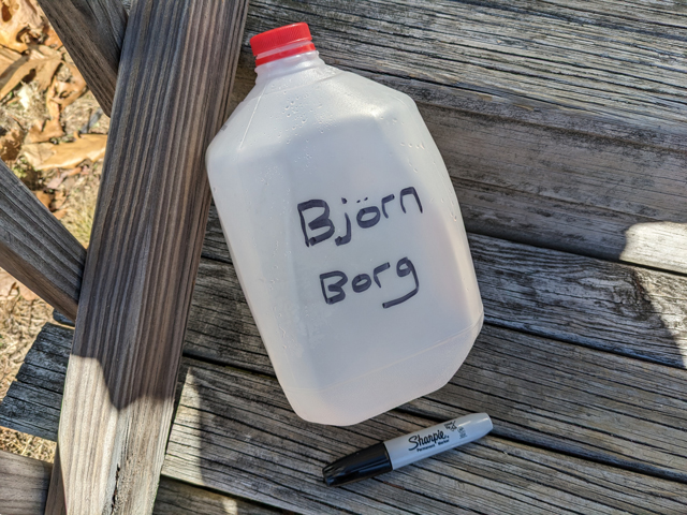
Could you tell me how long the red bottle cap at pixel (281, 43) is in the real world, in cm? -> 3.8 cm.
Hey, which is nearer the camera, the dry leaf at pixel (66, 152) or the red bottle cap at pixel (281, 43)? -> The red bottle cap is nearer the lens.
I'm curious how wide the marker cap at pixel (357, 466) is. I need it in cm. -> Somewhere near 2.1 cm.
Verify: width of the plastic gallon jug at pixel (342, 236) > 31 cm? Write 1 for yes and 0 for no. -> 0
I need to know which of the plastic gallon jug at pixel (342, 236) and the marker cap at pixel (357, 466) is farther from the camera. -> The marker cap is the farther one.
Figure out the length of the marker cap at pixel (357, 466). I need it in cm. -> It measures roughly 5.2 cm.
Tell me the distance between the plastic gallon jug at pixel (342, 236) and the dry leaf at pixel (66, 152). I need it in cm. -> About 49.2 cm.
